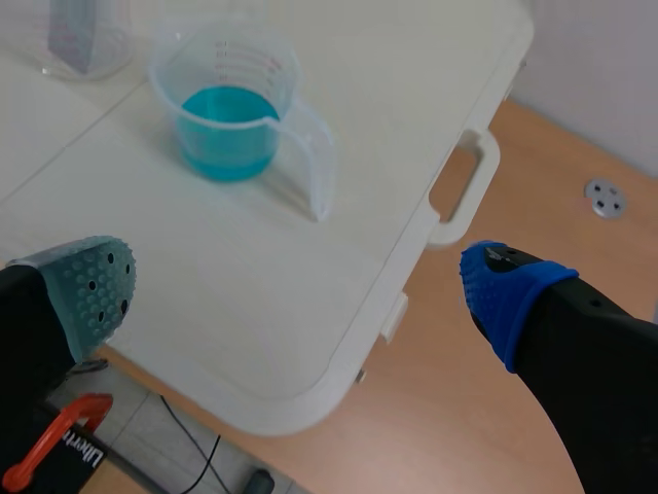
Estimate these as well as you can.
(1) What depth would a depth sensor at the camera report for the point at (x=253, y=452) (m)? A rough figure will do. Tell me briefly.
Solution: Maybe 0.44 m.
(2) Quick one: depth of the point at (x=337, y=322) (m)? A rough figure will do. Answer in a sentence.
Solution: Its depth is about 0.29 m.
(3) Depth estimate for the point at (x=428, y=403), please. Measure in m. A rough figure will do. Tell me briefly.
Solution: Around 0.51 m.
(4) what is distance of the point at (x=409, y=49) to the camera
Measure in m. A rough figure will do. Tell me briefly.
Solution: Close to 0.41 m.
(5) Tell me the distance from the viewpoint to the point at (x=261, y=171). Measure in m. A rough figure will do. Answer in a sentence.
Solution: That's 0.33 m.
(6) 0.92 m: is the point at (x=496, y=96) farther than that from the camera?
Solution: No
